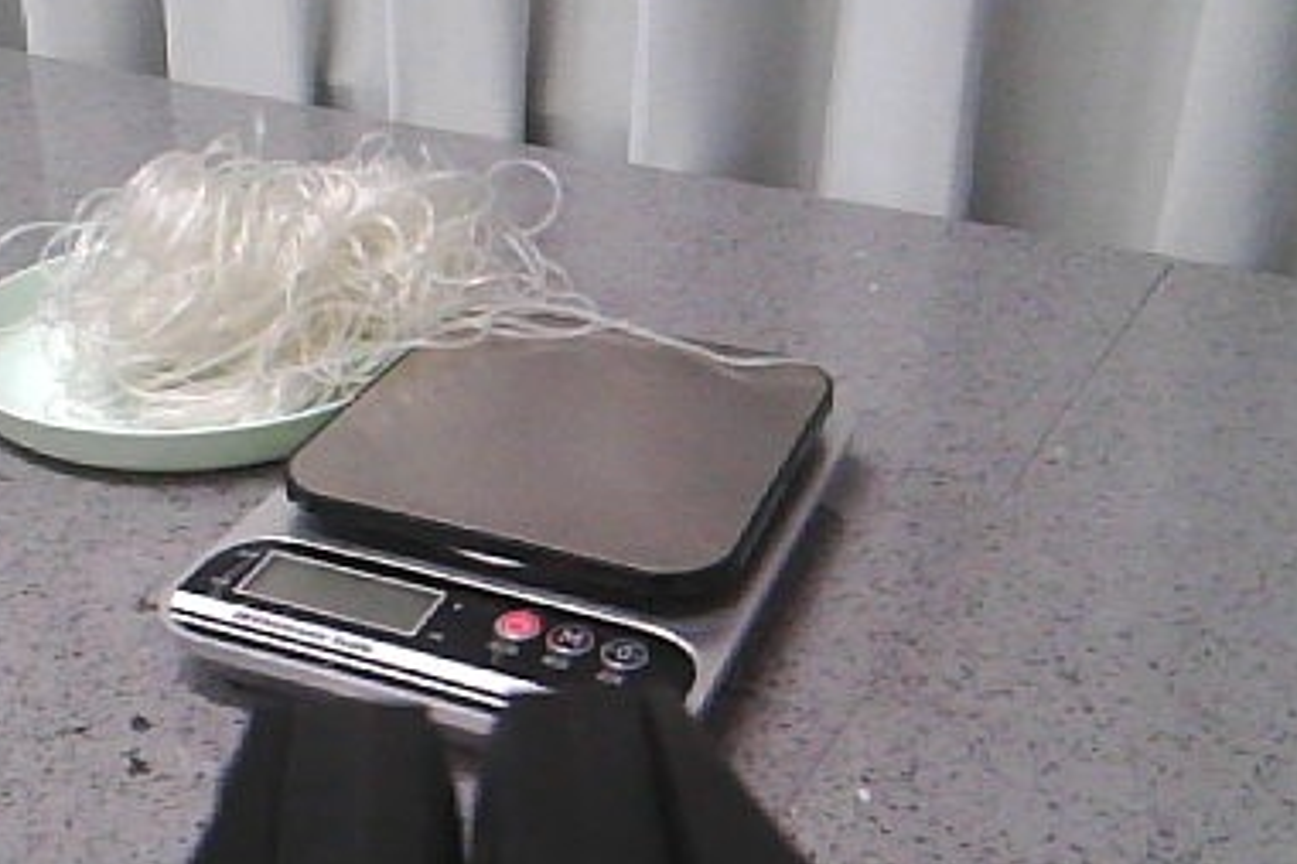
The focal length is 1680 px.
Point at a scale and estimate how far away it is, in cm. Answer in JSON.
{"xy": [523, 517], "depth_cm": 46.4}
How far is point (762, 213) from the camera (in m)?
0.768
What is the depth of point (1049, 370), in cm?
62.3
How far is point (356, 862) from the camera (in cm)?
9.1
